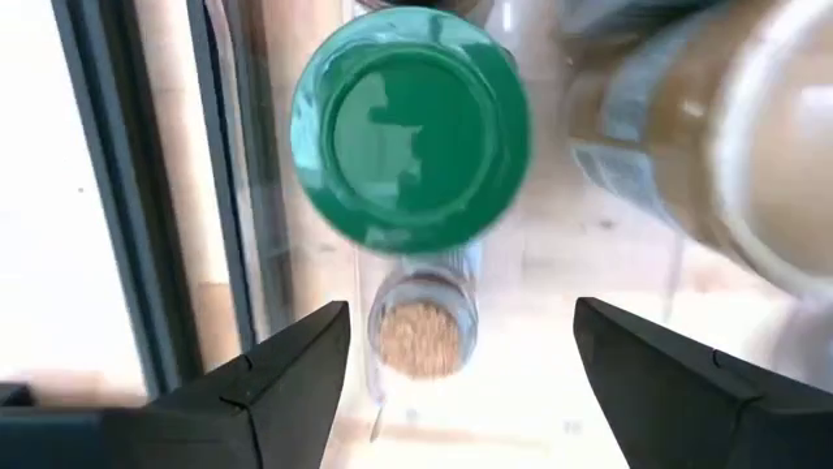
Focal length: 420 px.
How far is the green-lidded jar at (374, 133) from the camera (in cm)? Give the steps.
Real size ≈ 4.2 cm
Endpoints: (292, 139), (528, 122)
Apparent size = sqrt((528 - 292)^2 + (139 - 122)^2) = 237 px
Distance = focal length * real size / apparent size = 420 * 4.2 / 237 = 7.4 cm
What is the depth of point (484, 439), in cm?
22.8
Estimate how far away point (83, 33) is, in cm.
16.5
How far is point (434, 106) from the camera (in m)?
0.07
